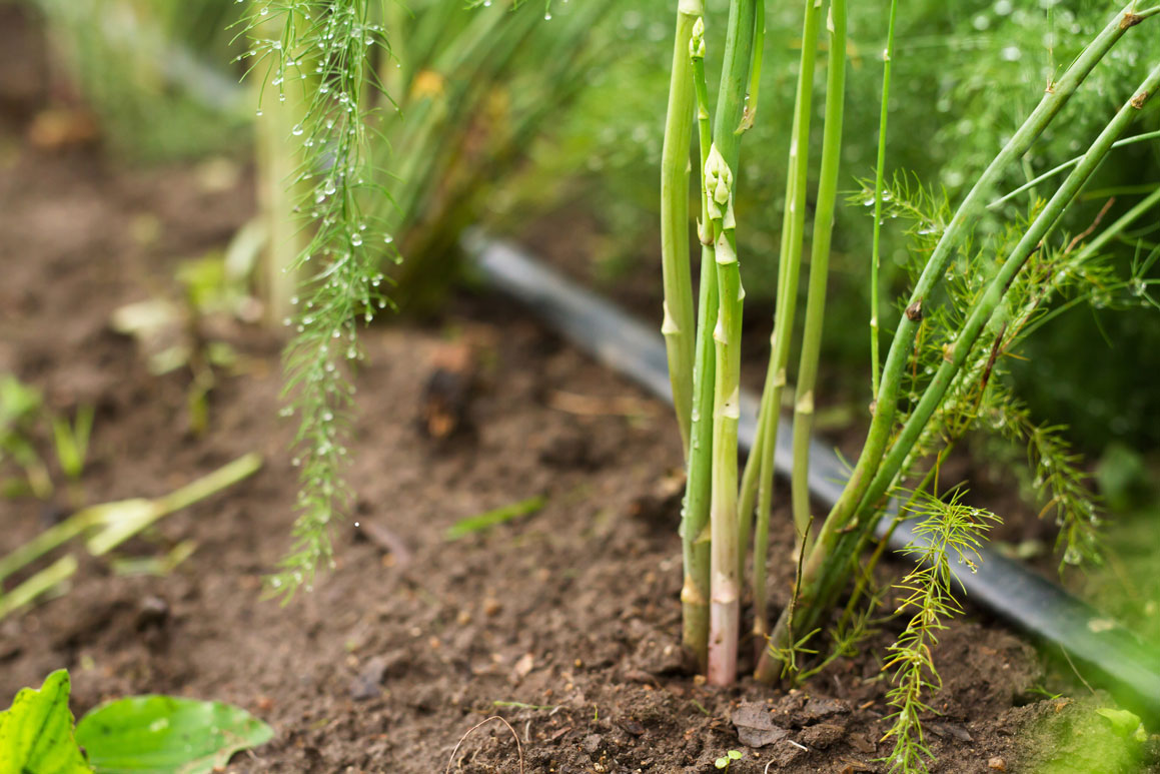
Find the distance between the thick green stem seen at (700, 400) and the camera. (in m) Roughly is fine. Reply in plain English.
Measured from the camera, the thick green stem seen at (700, 400) is 0.48 meters away.
depth check: the spot at (348, 604) vs the spot at (480, 66), which is farther
Reply in plain English.
Between the spot at (480, 66) and the spot at (348, 604), the one that lies farther from the camera is the spot at (480, 66).
how far away is the green weed sprout seen at (73, 441) from the camera in this shot
(in m) Roughly is fine. Reply in plain English.
Measured from the camera, the green weed sprout seen at (73, 441) is 0.76 meters away.
Measure the straight-line distance from the thick green stem seen at (700, 400) to the green weed sprout seen at (73, 441). (in m) Roughly is fine. Reply in plain English.
Between the thick green stem seen at (700, 400) and the green weed sprout seen at (73, 441), the distance is 0.44 meters.
What's the straight distance from the spot at (391, 454) over to the spot at (348, 604), in m? Roughly is fine. Reply in plain English.
The straight-line distance between the spot at (391, 454) and the spot at (348, 604) is 0.12 meters.
